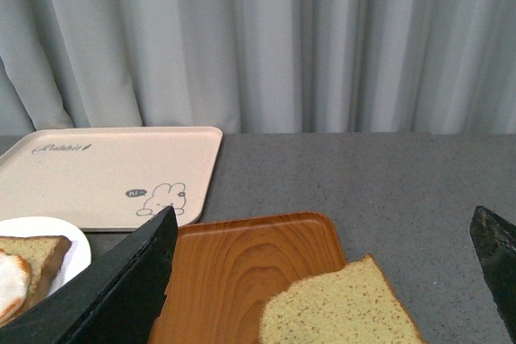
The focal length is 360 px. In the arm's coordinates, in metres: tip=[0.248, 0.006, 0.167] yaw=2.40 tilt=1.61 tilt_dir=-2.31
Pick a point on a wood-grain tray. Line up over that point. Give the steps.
Wood-grain tray: pixel (234, 264)
Spot straight below the gripper: below the image
Gap right in the image ~ -0.081 m
Gap up in the image ~ 0.232 m
Image right, in the arm's axes = (cos(yaw), sin(yaw)) = (cos(2.40), sin(2.40)) = (-0.737, 0.675)
Image up, in the arm's axes = (-sin(yaw), cos(yaw)) = (-0.675, -0.737)
Move = gap right * image right + gap up * image up = -0.081 * (-0.737, 0.675) + 0.232 * (-0.675, -0.737) = (-0.097, -0.226) m
Target = tip + move = (0.248, 0.006) + (-0.097, -0.226) = (0.151, -0.220) m
Distance to move = sqrt((-0.097)**2 + (-0.226)**2) = 0.246 m
Lined up before moving (within 0.02 m)? 0.246 >= 0.02, so no
